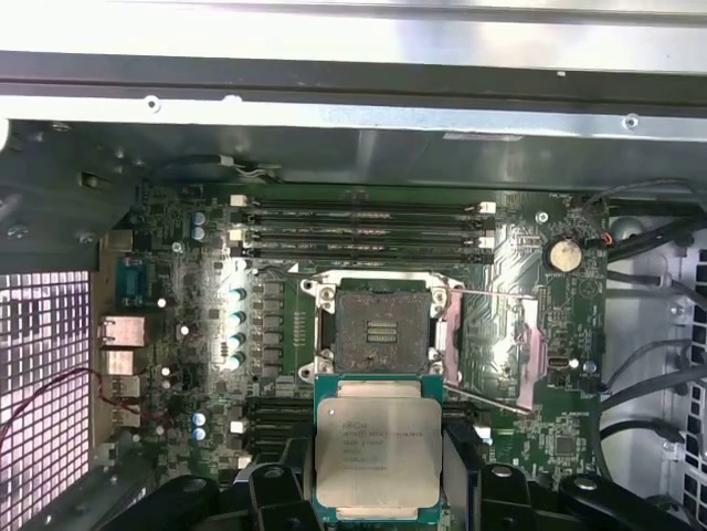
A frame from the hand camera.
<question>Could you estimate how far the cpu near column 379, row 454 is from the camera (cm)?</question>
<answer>15.0 centimetres</answer>
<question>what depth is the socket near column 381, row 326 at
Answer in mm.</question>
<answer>275 millimetres</answer>
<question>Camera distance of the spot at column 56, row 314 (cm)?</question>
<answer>21.1 centimetres</answer>
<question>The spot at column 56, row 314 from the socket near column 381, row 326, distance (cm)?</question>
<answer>17.5 centimetres</answer>
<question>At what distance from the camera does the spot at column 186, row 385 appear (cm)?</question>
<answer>27.5 centimetres</answer>
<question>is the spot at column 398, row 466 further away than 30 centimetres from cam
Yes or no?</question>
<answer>no</answer>
